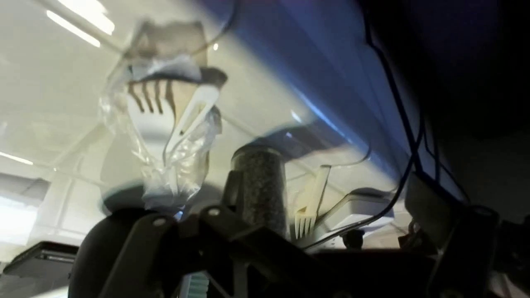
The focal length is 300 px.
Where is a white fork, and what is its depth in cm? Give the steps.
Pixel: (153, 128)
Endpoints: (133, 124), (174, 119)
Apparent size = √((174 - 133)² + (124 - 119)²) = 41 px
Actual size ≈ 2.6 cm
Depth = focal length × actual size / apparent size = 300 × 2.6 / 41 = 19.0 cm
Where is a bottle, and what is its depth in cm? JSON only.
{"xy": [265, 182], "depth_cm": 20.8}
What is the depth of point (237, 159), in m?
0.227
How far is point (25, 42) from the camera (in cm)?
13.8
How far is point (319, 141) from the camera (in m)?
0.221
